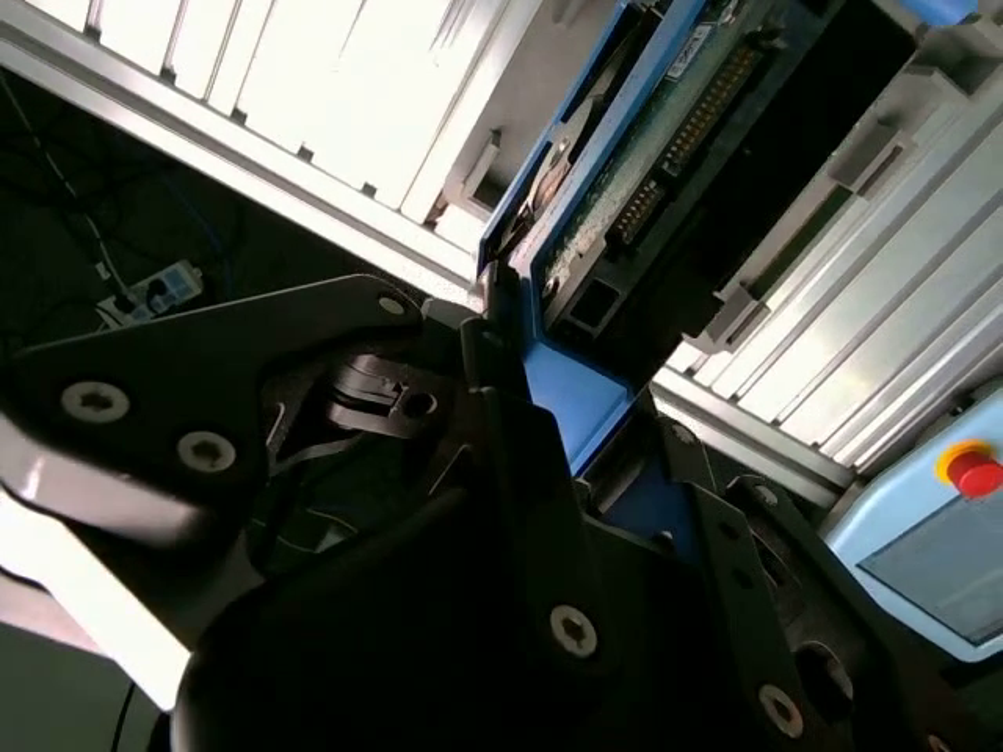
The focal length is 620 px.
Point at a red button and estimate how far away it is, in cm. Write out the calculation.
Position in the image: (974, 470)
Endpoints: (974, 451), (974, 497)
Size in the image = 497 - 451 = 46 px
Real size ≈ 3.0 cm
Distance = focal length × real size / size in the image = 620 × 3.0 / 46 = 40.4 cm
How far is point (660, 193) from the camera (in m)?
0.12
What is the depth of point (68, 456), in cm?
6.2
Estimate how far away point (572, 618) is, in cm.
6.8
